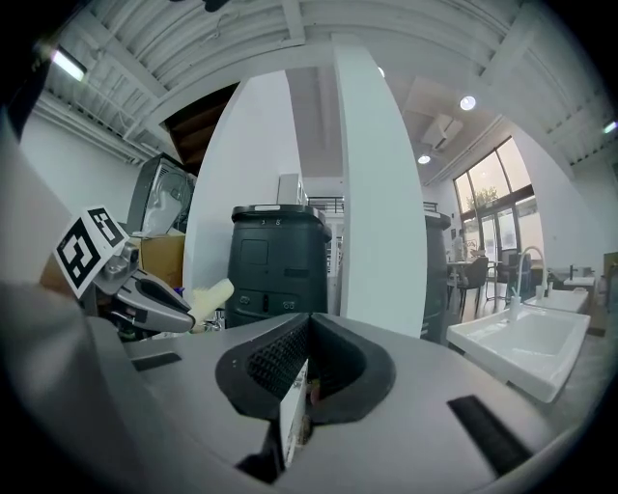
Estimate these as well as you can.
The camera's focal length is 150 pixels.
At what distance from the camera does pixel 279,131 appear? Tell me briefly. The camera sees pixel 279,131 at a depth of 180.0 cm.
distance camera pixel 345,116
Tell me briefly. The camera sees pixel 345,116 at a depth of 39.3 cm.
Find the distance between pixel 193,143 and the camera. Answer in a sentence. The distance from the camera to pixel 193,143 comes out to 152.7 cm.
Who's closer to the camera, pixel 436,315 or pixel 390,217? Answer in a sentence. Comparing pixel 436,315 and pixel 390,217, the smaller distance from the camera belongs to pixel 390,217.
